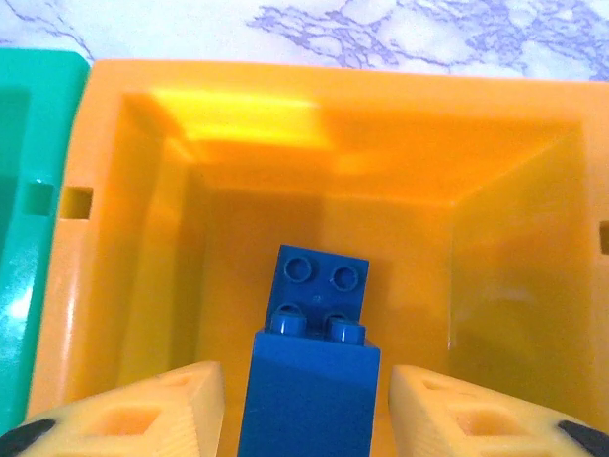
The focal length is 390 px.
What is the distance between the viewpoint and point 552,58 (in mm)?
164

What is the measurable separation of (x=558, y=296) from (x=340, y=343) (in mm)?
51

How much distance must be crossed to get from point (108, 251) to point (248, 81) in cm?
4.8

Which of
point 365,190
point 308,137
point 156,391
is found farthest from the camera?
point 365,190

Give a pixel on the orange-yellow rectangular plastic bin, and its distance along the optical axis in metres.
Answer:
[118,142], 0.085 metres

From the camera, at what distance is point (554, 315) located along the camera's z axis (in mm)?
89

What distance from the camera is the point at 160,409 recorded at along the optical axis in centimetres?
6.9

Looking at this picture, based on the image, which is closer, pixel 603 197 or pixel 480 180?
pixel 603 197

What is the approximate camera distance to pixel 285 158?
0.392 ft

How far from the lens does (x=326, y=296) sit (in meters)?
0.113

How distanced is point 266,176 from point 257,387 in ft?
0.248

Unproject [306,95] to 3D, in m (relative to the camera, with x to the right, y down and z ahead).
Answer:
(0.000, -0.029, 0.085)

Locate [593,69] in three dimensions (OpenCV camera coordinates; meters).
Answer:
(0.122, -0.067, 0.163)

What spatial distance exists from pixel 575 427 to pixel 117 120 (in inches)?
4.08

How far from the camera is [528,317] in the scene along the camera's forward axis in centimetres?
10.0

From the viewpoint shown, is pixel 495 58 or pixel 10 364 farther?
pixel 495 58

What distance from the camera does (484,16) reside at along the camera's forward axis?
16.7 cm

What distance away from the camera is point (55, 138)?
0.276 feet
